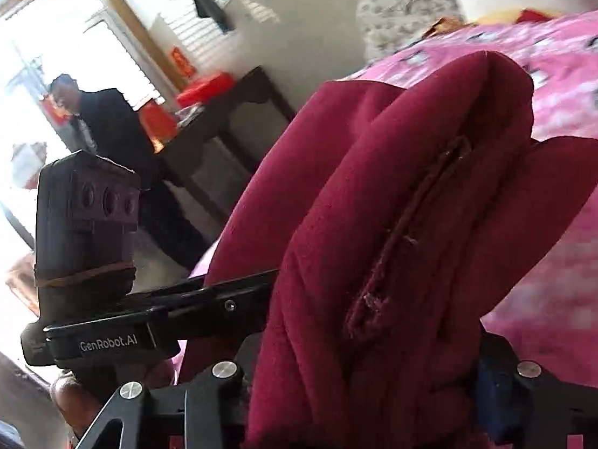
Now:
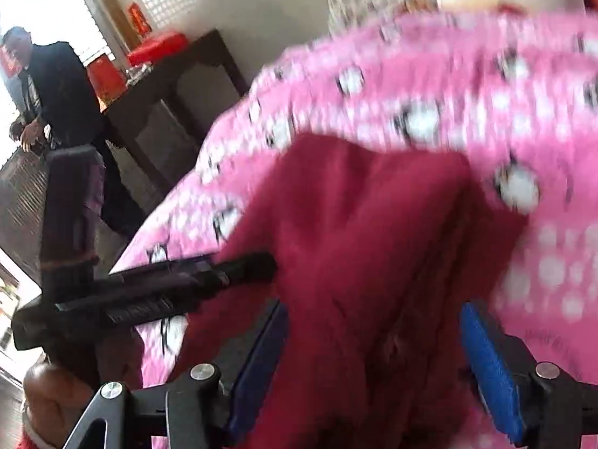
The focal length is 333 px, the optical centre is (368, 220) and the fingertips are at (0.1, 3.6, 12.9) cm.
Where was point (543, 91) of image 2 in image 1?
[559, 97]
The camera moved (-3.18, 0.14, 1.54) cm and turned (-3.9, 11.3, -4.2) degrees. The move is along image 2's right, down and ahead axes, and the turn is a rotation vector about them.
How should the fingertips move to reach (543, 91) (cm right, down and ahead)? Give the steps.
In image 1: (559, 97)
Lens distortion: noticeable, but triangulation still works here
With the camera's turn undone = (559, 97) rotated by (3.9, -11.3, 4.2) degrees = (492, 94)
Disparity in x = 492 − 543 = -51 px
Pixels from centre = 492 − 368 = 124 px
Depth = (focal length × move right − pixels from centre × move ahead) ÷ disparity = (333 × (-3.18) − 124 × 1.54) ÷ (-51) = (-1058.94 − 190.96) ÷ (-51) = -1249.9 ÷ (-51) = 24.5 cm
Right of the camera ≈ 15.2 cm
Down from the camera ≈ -11.2 cm
From the fingertips = (right, down, depth) − fingertips = (15.2, -11.2, 24.5) − (0.1, 3.6, 12.9) = (15.1, -14.8, 11.6) cm
Between the fingers? no
